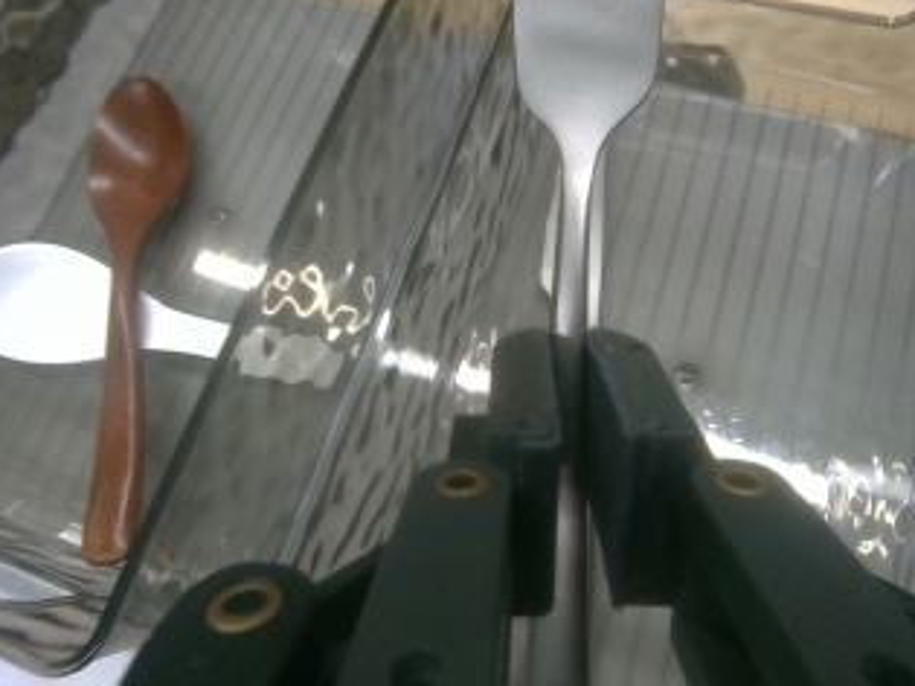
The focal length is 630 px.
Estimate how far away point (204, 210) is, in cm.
24.6
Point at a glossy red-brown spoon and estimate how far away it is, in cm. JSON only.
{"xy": [140, 140], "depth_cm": 23.4}
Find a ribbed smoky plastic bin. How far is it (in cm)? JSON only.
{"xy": [858, 187], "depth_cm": 22.5}
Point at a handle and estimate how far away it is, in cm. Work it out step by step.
Position in the image: (114, 504)
Opposite edges: (108, 561), (136, 298)
Size in pixels = sqrt((136 - 108)^2 + (561 - 298)^2) = 264 px
Actual size ≈ 8.7 cm
Distance from the camera = focal length * actual size / size in pixels = 630 * 8.7 / 264 = 20.8 cm
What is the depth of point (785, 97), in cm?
23.6
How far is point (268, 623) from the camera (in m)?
0.054
